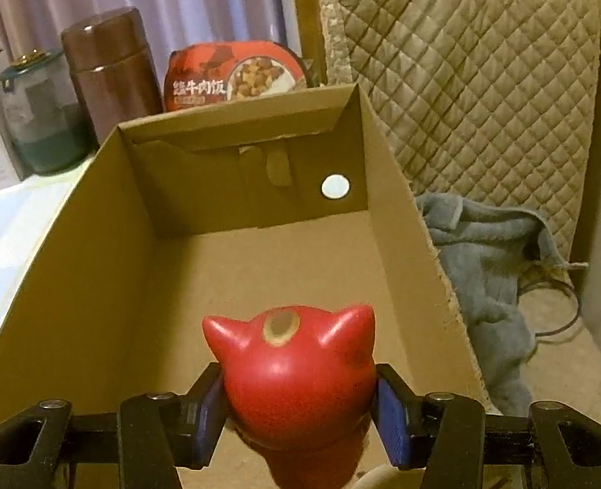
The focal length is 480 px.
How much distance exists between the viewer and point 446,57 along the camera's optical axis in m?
0.610

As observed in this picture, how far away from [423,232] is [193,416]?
0.156 meters

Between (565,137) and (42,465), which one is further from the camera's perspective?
(565,137)

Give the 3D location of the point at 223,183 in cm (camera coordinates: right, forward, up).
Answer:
(-6.9, 43.6, 5.4)

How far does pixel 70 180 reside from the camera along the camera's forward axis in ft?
2.008

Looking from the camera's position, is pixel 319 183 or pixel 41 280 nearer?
pixel 41 280

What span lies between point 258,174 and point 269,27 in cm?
114.3

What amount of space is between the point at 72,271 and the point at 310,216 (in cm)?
23.3

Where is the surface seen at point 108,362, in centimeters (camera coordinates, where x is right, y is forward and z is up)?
(-13.5, 32.2, -8.3)

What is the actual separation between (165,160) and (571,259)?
83.3cm

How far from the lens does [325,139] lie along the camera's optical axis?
0.414 m

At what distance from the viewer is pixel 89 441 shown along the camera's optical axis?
82 millimetres

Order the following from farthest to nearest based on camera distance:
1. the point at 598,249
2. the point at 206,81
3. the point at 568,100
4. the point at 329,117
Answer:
the point at 598,249 > the point at 568,100 > the point at 206,81 > the point at 329,117

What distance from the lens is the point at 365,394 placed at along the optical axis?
4.76 inches

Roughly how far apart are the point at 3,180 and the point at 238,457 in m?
0.564

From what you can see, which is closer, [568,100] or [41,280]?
[41,280]

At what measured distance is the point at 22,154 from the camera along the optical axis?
62.1 cm

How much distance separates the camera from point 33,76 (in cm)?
55.7

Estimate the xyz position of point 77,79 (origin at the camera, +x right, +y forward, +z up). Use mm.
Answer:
(-287, 567, 215)

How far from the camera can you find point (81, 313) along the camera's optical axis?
0.300 meters

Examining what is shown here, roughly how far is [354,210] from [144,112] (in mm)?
325

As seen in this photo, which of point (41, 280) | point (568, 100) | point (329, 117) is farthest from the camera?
point (568, 100)

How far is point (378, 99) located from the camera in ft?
2.107
